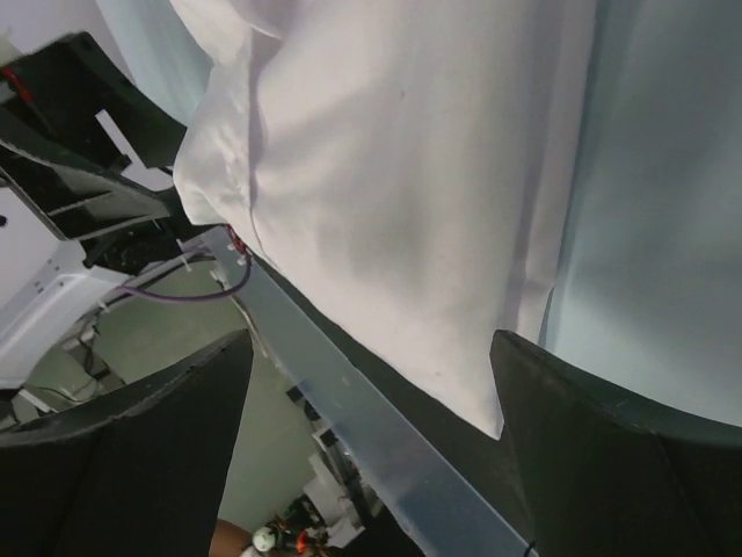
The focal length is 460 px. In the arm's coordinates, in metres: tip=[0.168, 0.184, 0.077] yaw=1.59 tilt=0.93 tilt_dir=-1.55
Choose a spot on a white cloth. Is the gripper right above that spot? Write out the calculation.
White cloth: at (400, 188)
Where the gripper would land: (423, 301)
Error right in the picture ≈ -0.021 m
Error up in the picture ≈ 0.033 m
Picture right, in the arm's axes = (cos(yaw), sin(yaw)) = (cos(1.59), sin(1.59)) = (-0.019, 1.000)
Picture up, in the arm's axes = (-sin(yaw), cos(yaw)) = (-1.000, -0.019)
Move = error right × picture right + error up × picture up = -0.021 × (-0.019, 1.000) + 0.033 × (-1.000, -0.019) = (-0.033, -0.022) m
New position = tip + move = (0.168, 0.184) + (-0.033, -0.022) = (0.135, 0.162) m
Distance to move = √((-0.033)² + (-0.022)²) = 0.040 m
Lined up (within 0.02 m)? 0.040 ≥ 0.02, so no
